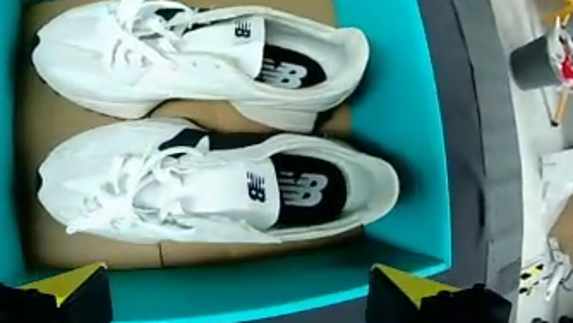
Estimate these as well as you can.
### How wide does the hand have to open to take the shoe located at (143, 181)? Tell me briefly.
About 7.8 cm across.

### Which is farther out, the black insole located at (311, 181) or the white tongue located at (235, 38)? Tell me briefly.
My answer is the black insole.

